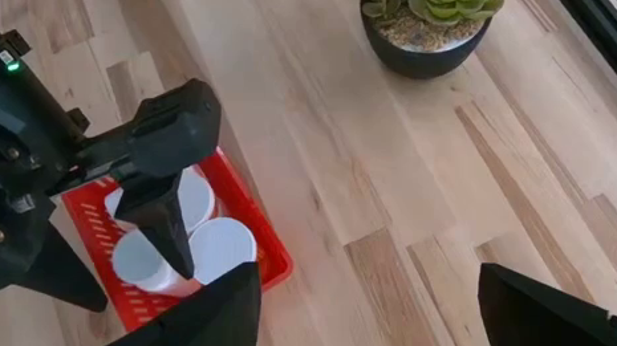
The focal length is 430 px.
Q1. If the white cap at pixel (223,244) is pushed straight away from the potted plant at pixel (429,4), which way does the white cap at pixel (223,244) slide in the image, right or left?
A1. left

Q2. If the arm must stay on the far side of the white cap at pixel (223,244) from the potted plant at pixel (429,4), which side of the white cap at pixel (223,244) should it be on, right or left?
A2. left

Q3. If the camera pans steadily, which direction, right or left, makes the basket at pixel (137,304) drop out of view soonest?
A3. right

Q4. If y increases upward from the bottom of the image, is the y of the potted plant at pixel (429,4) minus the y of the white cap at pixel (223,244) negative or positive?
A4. positive

